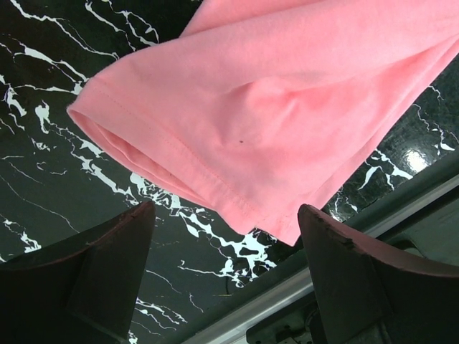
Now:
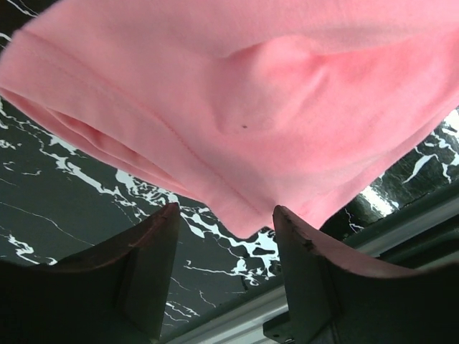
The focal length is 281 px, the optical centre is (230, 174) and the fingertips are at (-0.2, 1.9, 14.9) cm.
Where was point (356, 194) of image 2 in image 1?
[330, 197]
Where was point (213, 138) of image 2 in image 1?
[218, 151]
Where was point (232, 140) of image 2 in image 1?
[232, 151]
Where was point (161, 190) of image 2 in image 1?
[166, 191]
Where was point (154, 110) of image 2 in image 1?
[174, 131]
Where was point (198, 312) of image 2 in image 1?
[186, 319]
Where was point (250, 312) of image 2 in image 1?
[235, 320]
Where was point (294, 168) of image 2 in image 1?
[280, 172]
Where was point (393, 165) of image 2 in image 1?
[352, 174]
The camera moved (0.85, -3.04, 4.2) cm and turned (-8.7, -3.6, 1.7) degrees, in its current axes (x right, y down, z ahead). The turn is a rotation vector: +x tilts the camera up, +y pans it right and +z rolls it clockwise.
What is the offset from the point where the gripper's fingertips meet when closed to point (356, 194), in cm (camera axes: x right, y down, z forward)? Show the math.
Match in image 1: (330, 197)
Lens distortion: small
Corrected for the turn = (330, 197) rotated by (8.7, 3.6, -1.7) degrees = (350, 151)
Disparity in y = 151 − 194 = -43 px
Pixels from centre = 151 − 174 = -23 px
Depth = (focal length × move down − pixels from centre × move ahead) ÷ disparity = (281 × (-3.04) − (-23) × 4.2) ÷ (-43) = (-854.24 − (-96.6)) ÷ (-43) = -757.64 ÷ (-43) = 17.6 cm
Right of the camera = (x − centre x) × depth ÷ focal length = (356 − 230) × 17.6 ÷ 281 = 7.9 cm
Down from the camera = (y − centre y) × depth ÷ focal length = (194 − 174) × 17.6 ÷ 281 = 1.3 cm
From the fingertips = (right, down, depth) − fingertips = (7.9, 1.3, 17.6) − (-0.2, 1.9, 14.9) = (8.1, -0.6, 2.7) cm
Between the fingers? no
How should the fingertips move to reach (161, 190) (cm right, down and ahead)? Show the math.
Match in image 1: (166, 191)
Lens distortion: small
Corrected for the turn = (166, 191) rotated by (8.7, 3.6, -1.7) degrees = (184, 150)
Disparity in y = 150 − 190 = -40 px
Pixels from centre = 150 − 174 = -24 px
Depth = (focal length × move down − pixels from centre × move ahead) ÷ disparity = (281 × (-3.04) − (-24) × 4.2) ÷ (-40) = (-854.24 − (-100.8)) ÷ (-40) = -753.44 ÷ (-40) = 18.8 cm
Right of the camera = (x − centre x) × depth ÷ focal length = (161 − 230) × 18.8 ÷ 281 = -4.6 cm
Down from the camera = (y − centre y) × depth ÷ focal length = (190 − 174) × 18.8 ÷ 281 = 1.1 cm
From the fingertips = (right, down, depth) − fingertips = (-4.6, 1.1, 18.8) − (-0.2, 1.9, 14.9) = (-4.4, -0.8, 3.9) cm
Between the fingers? no
